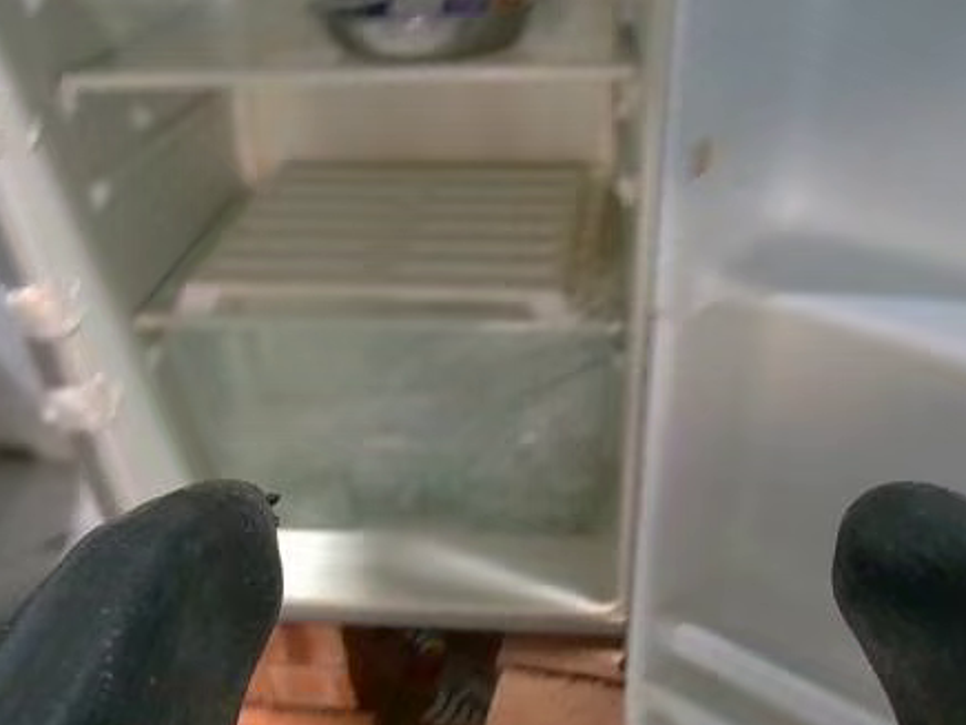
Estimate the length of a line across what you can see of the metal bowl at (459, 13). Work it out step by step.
Real span: about 13.3 cm
Edges: (326, 27), (536, 6)
Span in the image = sqrt((536 - 326)^2 + (27 - 6)^2) = 211 px
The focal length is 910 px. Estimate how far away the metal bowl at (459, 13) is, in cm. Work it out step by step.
Distance = focal length * real span / span in the image = 910 * 13.3 / 211 = 57.4 cm
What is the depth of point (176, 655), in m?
0.073
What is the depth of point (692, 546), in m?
0.501
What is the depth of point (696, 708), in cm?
54.7
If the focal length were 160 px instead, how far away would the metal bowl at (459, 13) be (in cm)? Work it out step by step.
Distance = focal length * real span / span in the image = 160 * 13.3 / 211 = 10.1 cm
